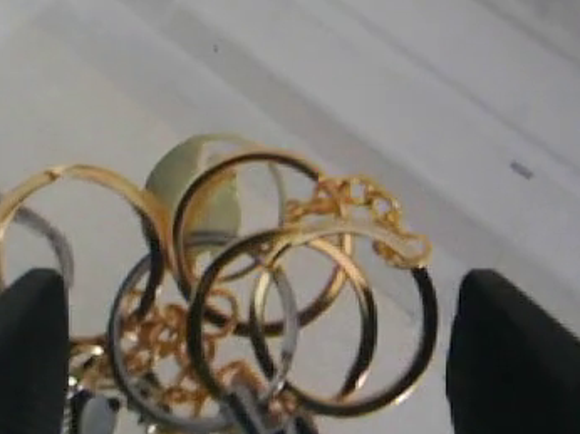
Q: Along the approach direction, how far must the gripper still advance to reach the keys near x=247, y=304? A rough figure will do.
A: about 4 centimeters
